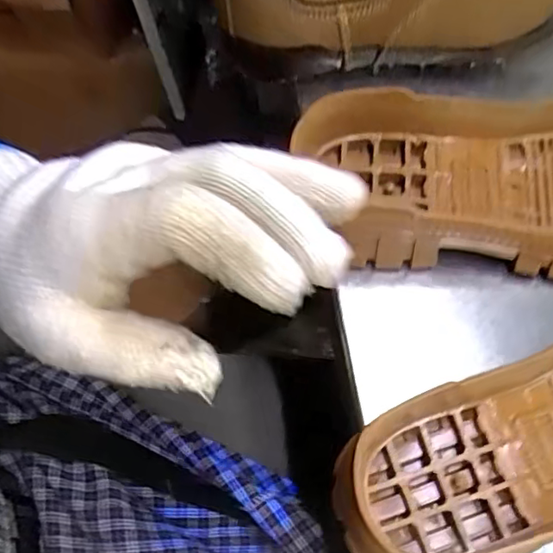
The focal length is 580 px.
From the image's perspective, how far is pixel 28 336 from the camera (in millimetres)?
243

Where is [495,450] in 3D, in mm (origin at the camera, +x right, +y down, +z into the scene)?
(112, 90, 273)

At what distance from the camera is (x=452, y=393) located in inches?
10.65

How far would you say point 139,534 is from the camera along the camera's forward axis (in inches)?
14.41

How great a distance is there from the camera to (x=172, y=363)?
23.2cm

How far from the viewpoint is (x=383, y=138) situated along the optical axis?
0.374 metres

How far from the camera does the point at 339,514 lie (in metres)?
0.273

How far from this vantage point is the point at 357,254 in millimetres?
342

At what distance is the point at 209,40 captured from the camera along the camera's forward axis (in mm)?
761

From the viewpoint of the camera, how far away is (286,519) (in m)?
0.377
